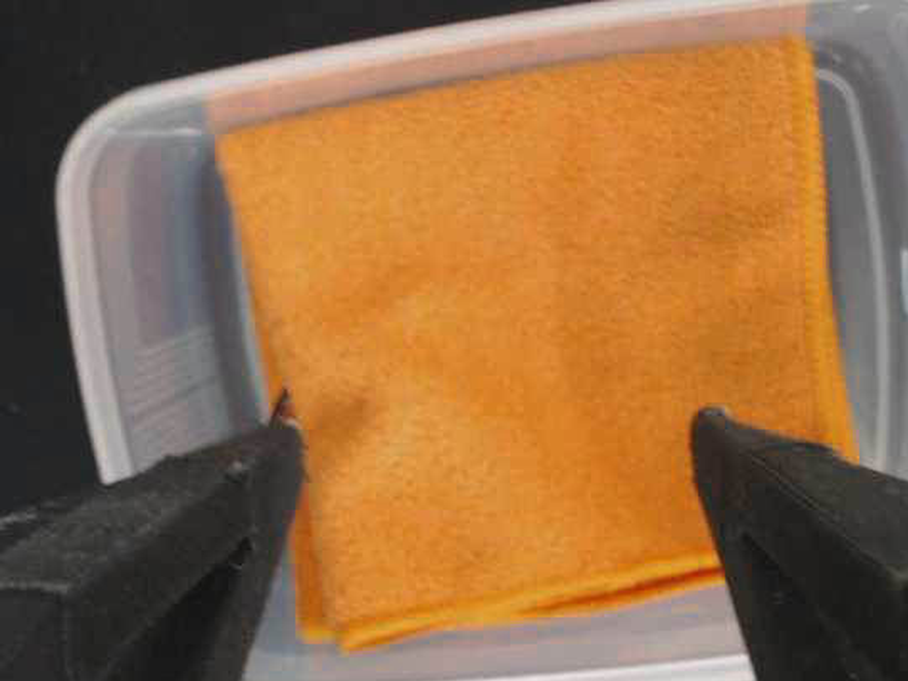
[request] What distance is the orange towel from the camera at, in m? Leave out the unit.
[reply] 0.268
[request] Give your best guess for how wide the orange towel is. Use m. Leave out the unit.
[reply] 0.139
